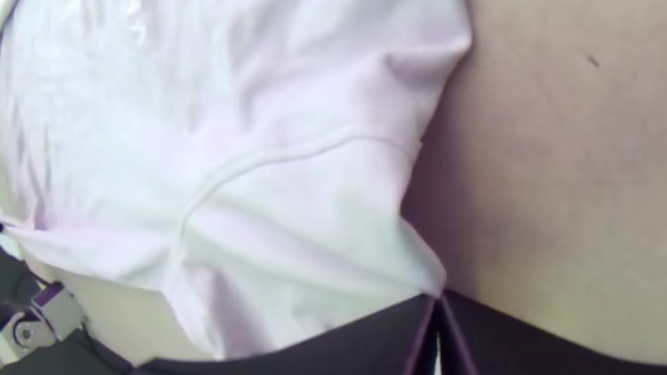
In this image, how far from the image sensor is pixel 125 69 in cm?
20.9

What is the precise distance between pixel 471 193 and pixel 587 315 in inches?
2.58

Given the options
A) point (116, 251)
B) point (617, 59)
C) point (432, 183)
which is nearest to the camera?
point (617, 59)

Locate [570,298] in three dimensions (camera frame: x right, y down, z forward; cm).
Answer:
(8.4, 4.1, 13.5)

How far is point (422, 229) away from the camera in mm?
156

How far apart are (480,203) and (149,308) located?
1.037 feet

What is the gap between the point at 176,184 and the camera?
0.661 feet

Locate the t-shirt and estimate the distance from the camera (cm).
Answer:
(215,128), 17.0 cm

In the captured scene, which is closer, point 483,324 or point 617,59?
point 483,324

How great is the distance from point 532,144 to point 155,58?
17.0cm

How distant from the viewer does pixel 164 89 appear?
180mm

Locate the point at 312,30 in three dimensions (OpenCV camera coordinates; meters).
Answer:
(-0.008, -0.047, 0.125)

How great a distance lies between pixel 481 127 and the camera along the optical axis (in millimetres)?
126

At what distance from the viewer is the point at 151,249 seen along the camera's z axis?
244mm

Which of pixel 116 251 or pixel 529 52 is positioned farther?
pixel 116 251

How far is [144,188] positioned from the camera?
22.3cm

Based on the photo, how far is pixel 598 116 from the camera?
0.104m

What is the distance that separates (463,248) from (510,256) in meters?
0.017
